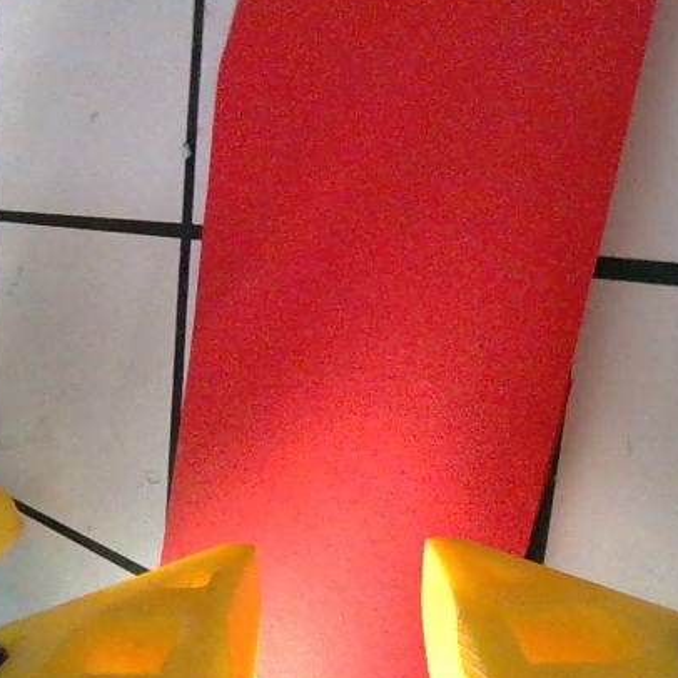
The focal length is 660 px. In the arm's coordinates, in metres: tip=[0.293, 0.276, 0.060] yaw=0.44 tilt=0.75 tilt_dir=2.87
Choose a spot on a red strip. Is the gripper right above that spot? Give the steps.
Red strip: pixel (430, 82)
Going straight down, the gripper lands at: (475, 502)
Gap right in the picture ≈ -0.005 m
Gap up in the picture ≈ 0.083 m
Picture right, in the arm's axes = (cos(yaw), sin(yaw)) = (cos(0.44), sin(0.44)) = (0.905, 0.426)
Picture up, in the arm's axes = (-sin(yaw), cos(yaw)) = (-0.426, 0.905)
Move = gap right × picture right + gap up × picture up = -0.005 × (0.905, 0.426) + 0.083 × (-0.426, 0.905) = (-0.040, 0.073) m
New position = tip + move = (0.293, 0.276) + (-0.040, 0.073) = (0.253, 0.349) m
Distance to move = √((-0.040)² + 0.073²) = 0.083 m
Lined up (within 0.02 m)? 0.083 ≥ 0.02, so no
